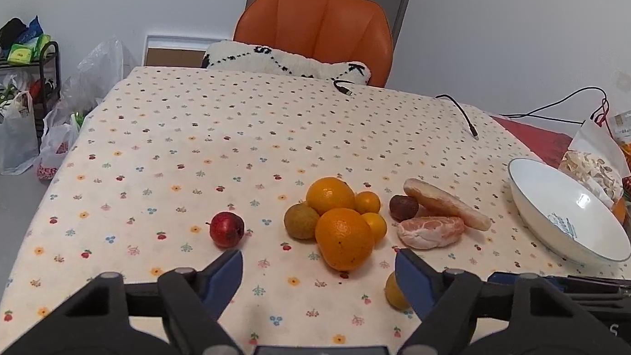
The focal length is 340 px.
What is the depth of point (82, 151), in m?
0.263
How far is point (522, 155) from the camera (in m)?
0.540
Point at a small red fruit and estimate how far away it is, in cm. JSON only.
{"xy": [227, 229], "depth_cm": 21.3}
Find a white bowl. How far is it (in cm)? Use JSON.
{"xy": [566, 212], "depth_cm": 38.1}
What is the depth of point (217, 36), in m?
1.569
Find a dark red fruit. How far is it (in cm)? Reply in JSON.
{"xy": [403, 208], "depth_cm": 28.9}
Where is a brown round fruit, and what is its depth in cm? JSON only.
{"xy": [302, 221], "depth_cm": 23.8}
